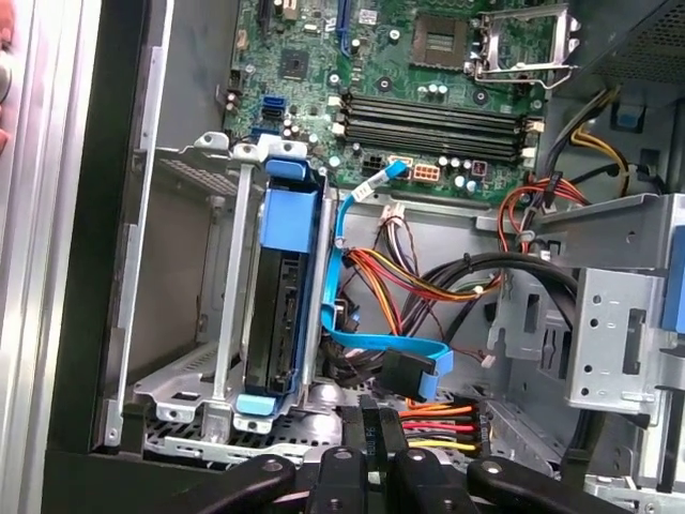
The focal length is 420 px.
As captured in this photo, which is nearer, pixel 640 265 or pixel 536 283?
pixel 640 265

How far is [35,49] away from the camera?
0.348 m

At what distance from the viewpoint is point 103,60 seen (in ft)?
0.565

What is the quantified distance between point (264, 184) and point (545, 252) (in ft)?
0.638

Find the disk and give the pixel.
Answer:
[280,311]

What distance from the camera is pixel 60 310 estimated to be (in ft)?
1.148

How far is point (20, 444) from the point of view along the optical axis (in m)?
0.351

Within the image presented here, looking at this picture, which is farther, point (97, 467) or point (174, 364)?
point (174, 364)

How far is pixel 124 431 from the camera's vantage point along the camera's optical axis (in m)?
0.178

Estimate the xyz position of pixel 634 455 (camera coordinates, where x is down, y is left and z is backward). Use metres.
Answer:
(0.085, -0.129, -0.186)

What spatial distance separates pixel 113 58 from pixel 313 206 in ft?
0.333

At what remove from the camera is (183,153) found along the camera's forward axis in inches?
7.54

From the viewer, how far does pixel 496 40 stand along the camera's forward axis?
1.037 feet

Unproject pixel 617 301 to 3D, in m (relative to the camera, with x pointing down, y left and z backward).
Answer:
(0.017, -0.118, -0.180)

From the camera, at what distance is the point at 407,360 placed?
13.5 centimetres

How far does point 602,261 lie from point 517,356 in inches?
3.46

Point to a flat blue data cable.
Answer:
(364, 343)

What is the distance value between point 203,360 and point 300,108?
19.8 centimetres

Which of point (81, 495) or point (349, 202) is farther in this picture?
point (349, 202)
